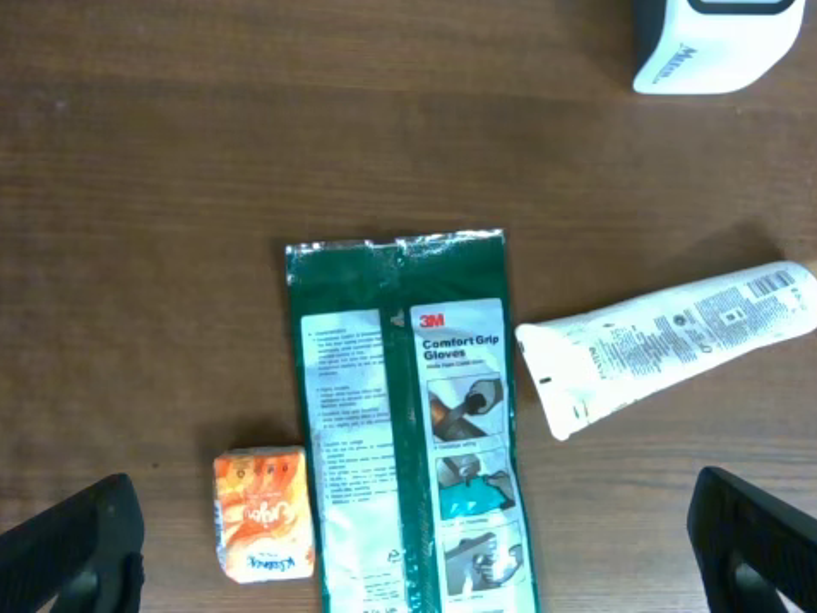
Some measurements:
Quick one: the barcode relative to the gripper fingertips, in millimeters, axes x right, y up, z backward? (229, 49, -261)
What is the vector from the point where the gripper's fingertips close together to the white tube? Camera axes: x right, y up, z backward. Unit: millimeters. (122, 2, -259)
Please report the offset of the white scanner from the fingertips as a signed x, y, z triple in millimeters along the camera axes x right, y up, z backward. (180, 196, -242)
